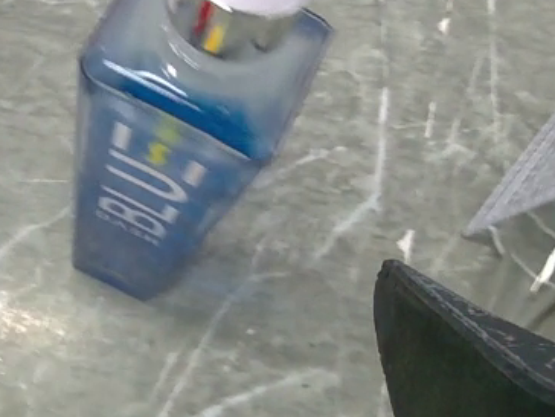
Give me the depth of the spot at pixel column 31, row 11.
The camera is 18.0 inches from the spot at pixel column 31, row 11.

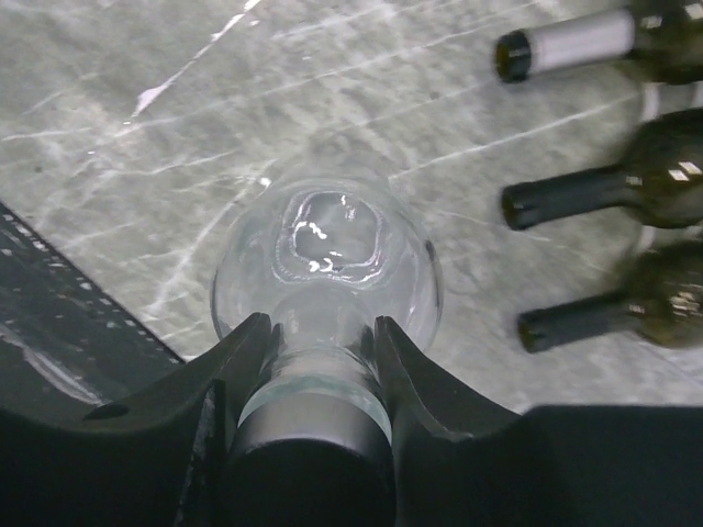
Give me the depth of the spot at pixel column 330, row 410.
The camera is 3.5 inches from the spot at pixel column 330, row 410.

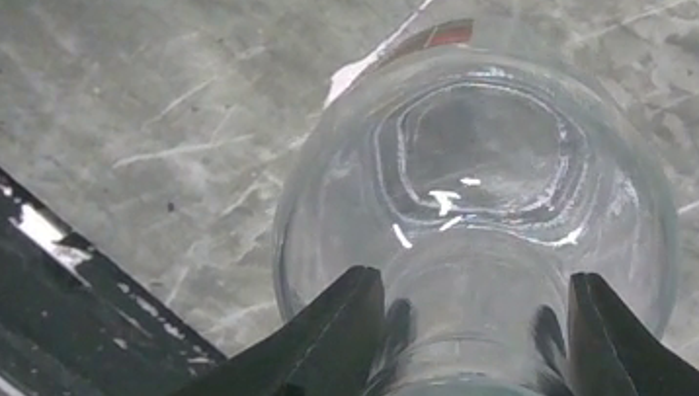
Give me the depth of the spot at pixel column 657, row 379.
The camera is 3.5 inches from the spot at pixel column 657, row 379.

